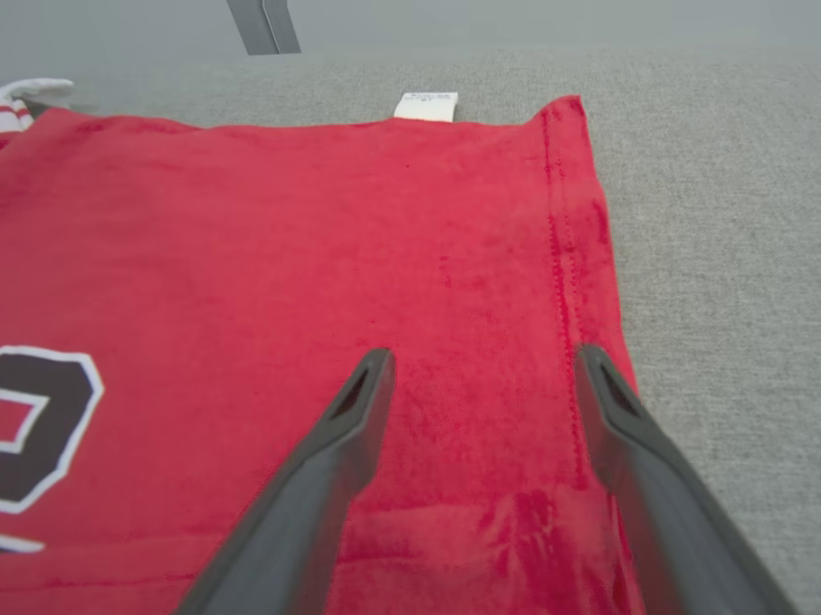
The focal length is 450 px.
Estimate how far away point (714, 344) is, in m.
0.130
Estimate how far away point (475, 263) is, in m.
0.147
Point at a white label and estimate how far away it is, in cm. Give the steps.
Pixel: (425, 105)
Edge pixels: (398, 103), (455, 107)
Span in pixels = sqrt((455 - 398)**2 + (107 - 103)**2) = 57 px
Physical span ~ 2.6 cm
Distance = focal length * physical span / span in pixels = 450 * 2.6 / 57 = 20.5 cm
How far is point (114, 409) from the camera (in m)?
0.118
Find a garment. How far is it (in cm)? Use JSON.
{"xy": [249, 225], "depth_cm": 15.9}
